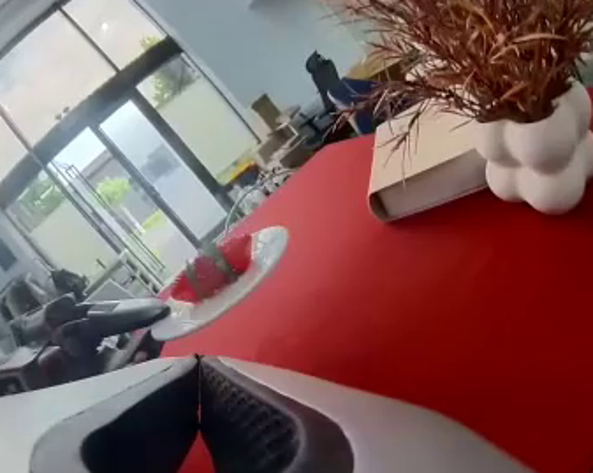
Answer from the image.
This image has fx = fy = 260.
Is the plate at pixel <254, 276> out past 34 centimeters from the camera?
no

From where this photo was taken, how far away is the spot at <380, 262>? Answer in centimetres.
29.3

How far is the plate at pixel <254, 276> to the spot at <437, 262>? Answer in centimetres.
16.6

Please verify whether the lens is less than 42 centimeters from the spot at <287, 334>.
yes

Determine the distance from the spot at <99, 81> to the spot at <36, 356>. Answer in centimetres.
408.1

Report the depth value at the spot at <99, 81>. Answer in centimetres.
259.7

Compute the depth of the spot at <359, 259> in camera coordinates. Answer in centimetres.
31.9

